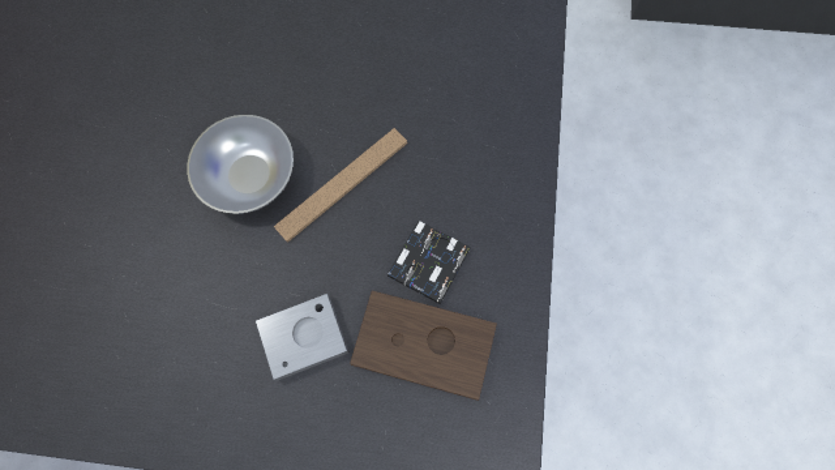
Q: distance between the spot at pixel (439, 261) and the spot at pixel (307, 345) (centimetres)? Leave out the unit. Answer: 22.3
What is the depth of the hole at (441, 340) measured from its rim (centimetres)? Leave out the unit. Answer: 1.2
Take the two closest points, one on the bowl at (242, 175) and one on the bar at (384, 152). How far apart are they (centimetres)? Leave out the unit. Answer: 3.1
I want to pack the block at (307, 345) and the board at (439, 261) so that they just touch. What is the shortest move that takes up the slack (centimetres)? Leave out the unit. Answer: 9.0
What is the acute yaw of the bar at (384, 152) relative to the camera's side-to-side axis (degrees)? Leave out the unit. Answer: 42
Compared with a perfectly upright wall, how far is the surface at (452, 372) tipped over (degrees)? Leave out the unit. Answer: 90
